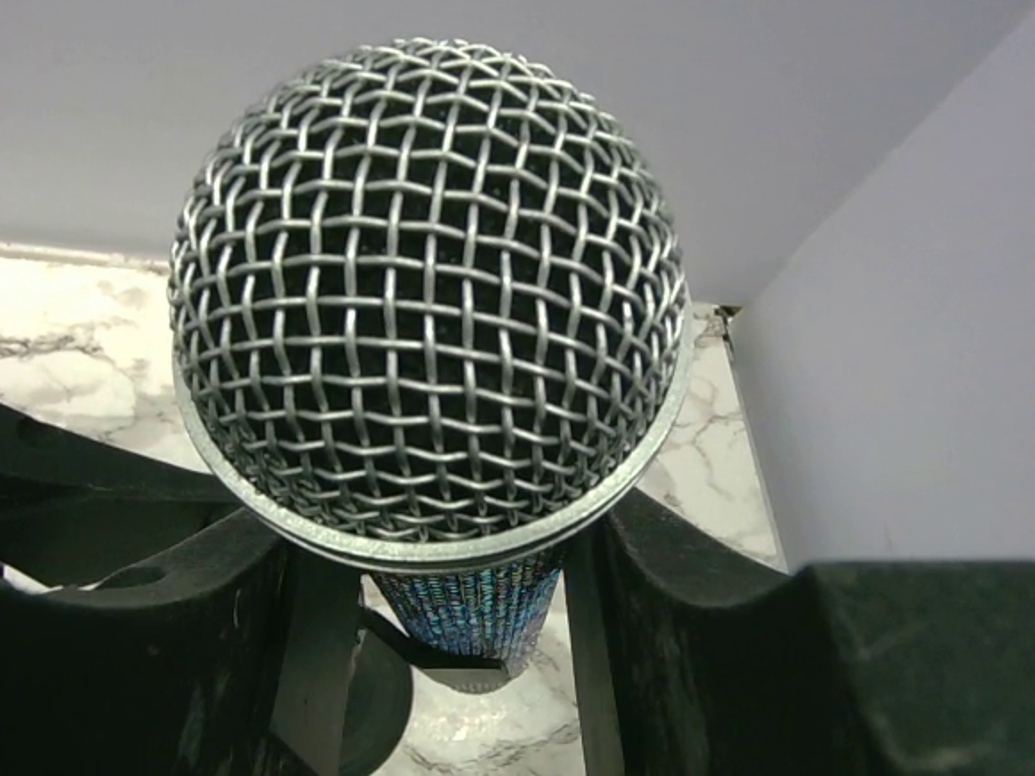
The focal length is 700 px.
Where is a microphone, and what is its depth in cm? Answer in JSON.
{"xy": [436, 343], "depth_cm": 6.7}
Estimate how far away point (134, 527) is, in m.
0.17
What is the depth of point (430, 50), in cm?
7.8
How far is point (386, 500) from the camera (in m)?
0.07
